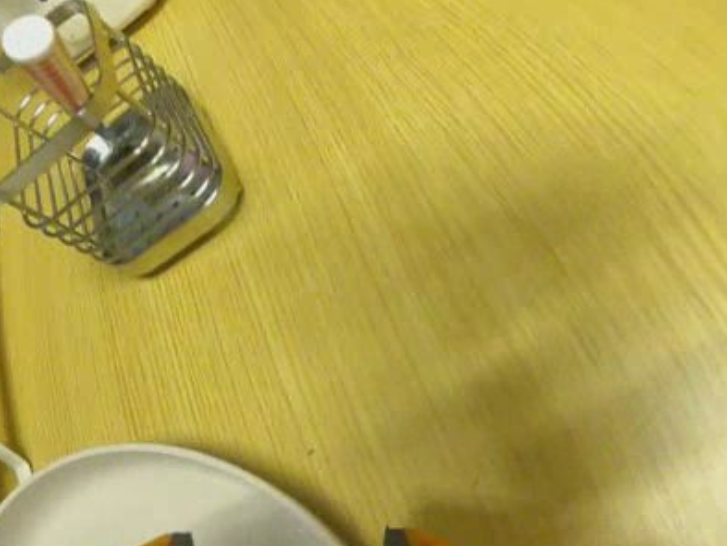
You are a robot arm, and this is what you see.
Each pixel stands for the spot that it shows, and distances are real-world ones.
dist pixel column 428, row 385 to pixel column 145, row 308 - 13.5 cm.
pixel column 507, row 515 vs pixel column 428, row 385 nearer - Pixel column 507, row 515.
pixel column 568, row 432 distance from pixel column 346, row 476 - 7.4 cm.
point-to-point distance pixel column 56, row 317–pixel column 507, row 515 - 23.5 cm.
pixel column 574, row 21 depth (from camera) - 22.5 cm.
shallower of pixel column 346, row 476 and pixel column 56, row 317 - Pixel column 346, row 476.
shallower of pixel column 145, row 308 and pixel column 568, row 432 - Pixel column 568, row 432.
